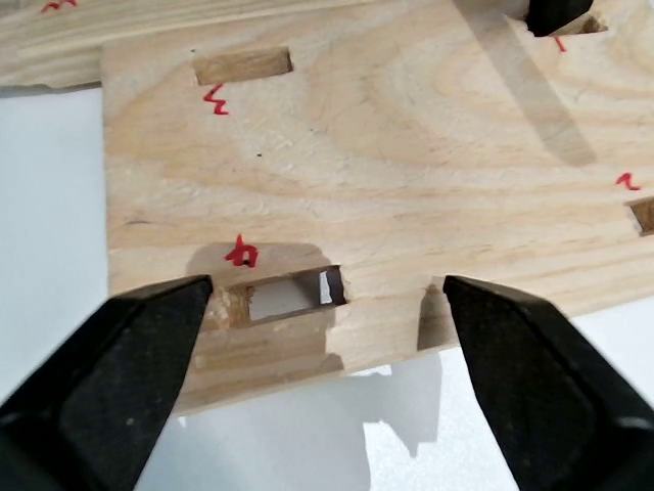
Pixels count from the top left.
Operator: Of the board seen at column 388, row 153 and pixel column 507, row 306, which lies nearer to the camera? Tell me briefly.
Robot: That would be pixel column 507, row 306.
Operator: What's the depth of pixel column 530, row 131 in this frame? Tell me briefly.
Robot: Maybe 120 millimetres.
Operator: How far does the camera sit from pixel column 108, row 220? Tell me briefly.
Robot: 107 millimetres from the camera.
